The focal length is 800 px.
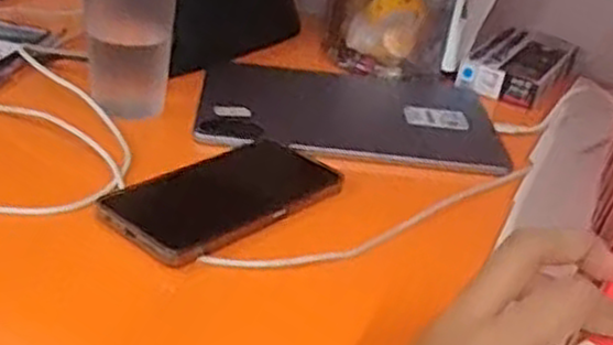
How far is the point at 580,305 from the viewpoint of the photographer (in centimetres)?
28.1

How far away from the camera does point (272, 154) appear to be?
67.2 cm

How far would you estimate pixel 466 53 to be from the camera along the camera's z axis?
0.79 metres

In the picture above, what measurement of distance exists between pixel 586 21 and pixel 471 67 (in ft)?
0.68

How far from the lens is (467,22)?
30.52 inches

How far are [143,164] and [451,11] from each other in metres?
0.33

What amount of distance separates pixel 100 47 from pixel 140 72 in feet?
0.12

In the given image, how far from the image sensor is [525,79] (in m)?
0.77

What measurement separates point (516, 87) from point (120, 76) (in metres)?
0.36

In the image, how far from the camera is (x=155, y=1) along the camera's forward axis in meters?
0.61

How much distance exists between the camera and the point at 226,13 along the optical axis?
82.4 cm

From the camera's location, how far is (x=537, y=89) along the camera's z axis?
2.500 feet

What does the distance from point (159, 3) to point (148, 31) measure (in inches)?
0.89

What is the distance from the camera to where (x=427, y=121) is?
0.70m

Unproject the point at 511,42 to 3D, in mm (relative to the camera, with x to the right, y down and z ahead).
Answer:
(202, -128, 837)

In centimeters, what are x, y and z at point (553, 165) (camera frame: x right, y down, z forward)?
(19.3, -0.4, 65.5)

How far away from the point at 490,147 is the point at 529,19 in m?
0.30

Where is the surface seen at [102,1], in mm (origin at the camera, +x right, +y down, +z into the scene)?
(-151, -125, 596)
